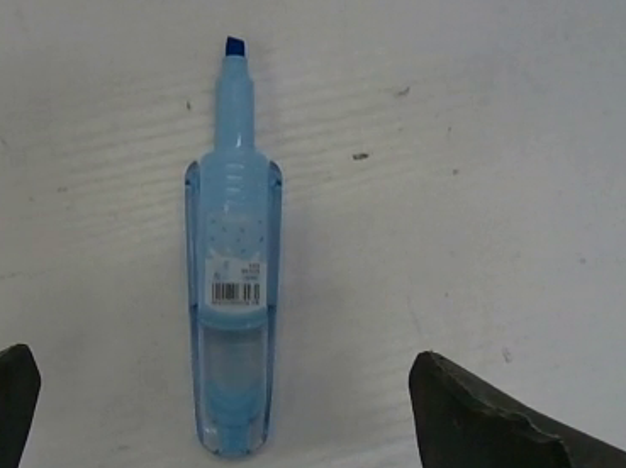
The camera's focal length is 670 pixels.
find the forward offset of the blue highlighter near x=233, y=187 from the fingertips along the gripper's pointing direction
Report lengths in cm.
6
